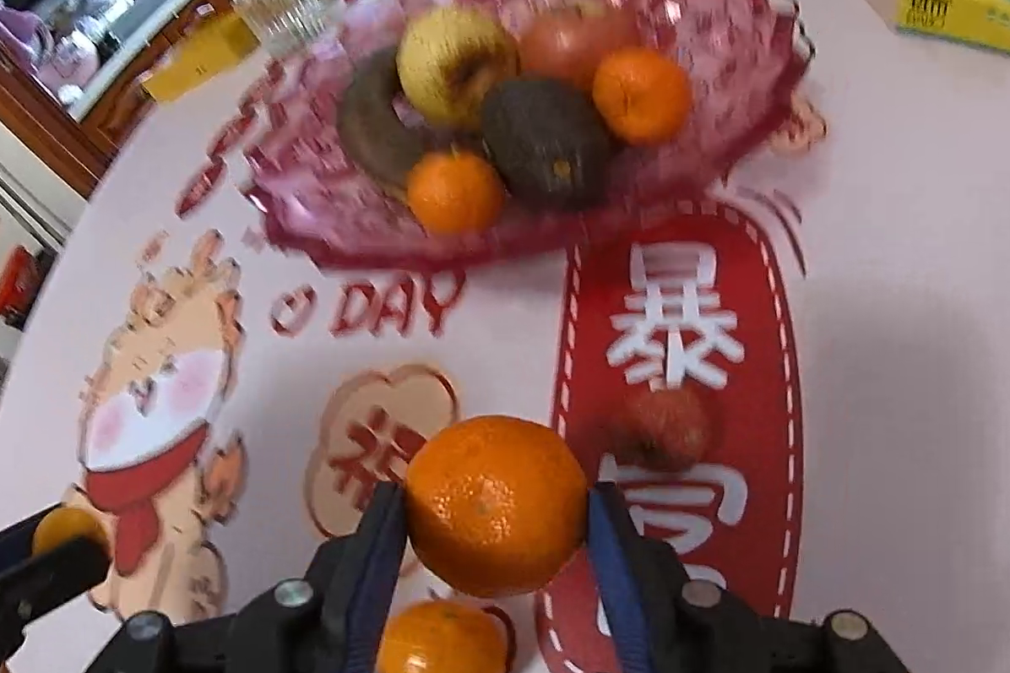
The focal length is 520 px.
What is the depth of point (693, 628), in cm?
7.0
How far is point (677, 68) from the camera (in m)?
0.188
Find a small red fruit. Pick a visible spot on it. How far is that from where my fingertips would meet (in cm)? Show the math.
Where the fingertips would meet: pixel (499, 502), depth ~ 12.9 cm
Small red fruit: pixel (664, 432), depth ~ 15.4 cm
Forward = object depth - fingertip depth = 15.4 - 12.9 = 2.5 cm
Right of the fingertips ~ 5.2 cm
Down from the fingertips ~ -1.4 cm
Total distance = sqrt(forward**2 + right**2 + down**2) = sqrt(2.5**2 + 5.2**2 + (-1.4)**2) = 5.9 cm
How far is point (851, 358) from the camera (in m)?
0.167
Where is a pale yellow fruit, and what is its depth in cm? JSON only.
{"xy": [458, 51], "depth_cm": 22.1}
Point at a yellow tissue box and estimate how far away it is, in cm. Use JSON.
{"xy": [219, 43], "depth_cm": 47.3}
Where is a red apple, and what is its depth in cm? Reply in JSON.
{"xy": [566, 43], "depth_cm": 21.4}
